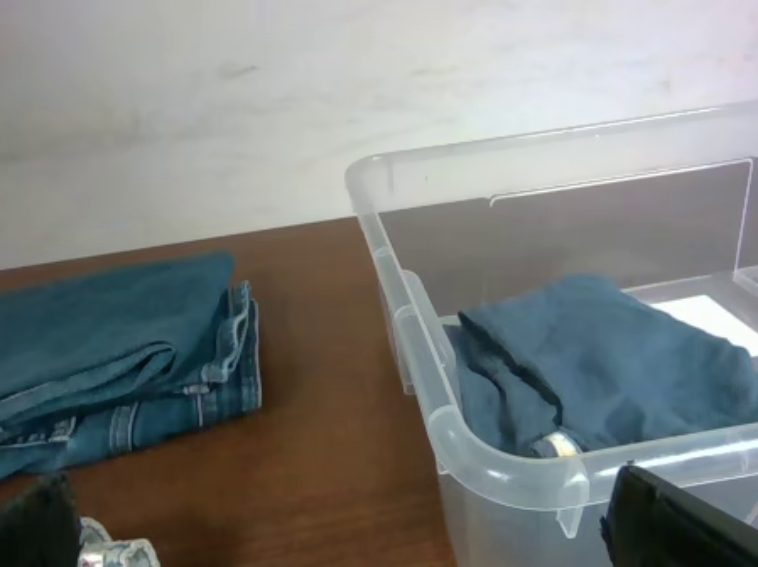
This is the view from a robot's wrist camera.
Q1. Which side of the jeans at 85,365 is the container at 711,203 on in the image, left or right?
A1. right

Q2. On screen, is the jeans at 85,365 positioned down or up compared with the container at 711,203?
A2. down

